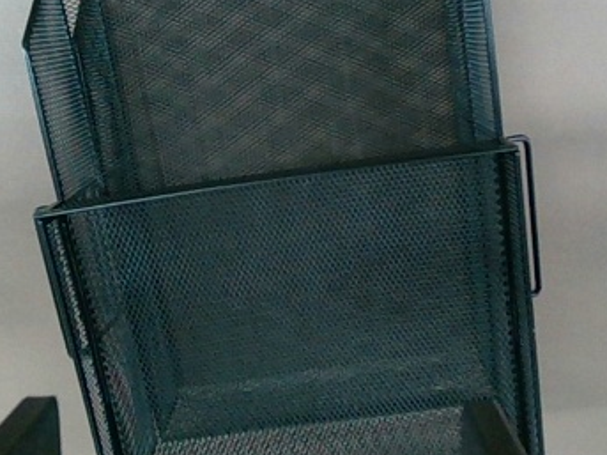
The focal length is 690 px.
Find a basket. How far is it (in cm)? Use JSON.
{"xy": [285, 229], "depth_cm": 50.1}
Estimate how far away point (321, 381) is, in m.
0.521
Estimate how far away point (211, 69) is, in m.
0.482
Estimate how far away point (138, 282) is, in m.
0.477
